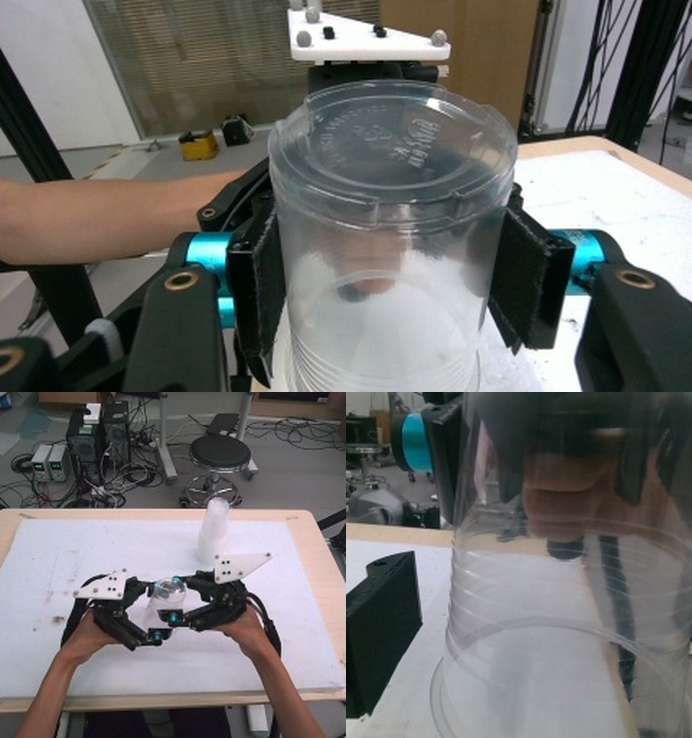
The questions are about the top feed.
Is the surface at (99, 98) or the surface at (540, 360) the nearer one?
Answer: surface at (540, 360)
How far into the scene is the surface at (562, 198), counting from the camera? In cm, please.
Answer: 45.6
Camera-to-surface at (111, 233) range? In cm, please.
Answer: 31.3
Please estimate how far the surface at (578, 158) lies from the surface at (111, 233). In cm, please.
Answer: 61.7
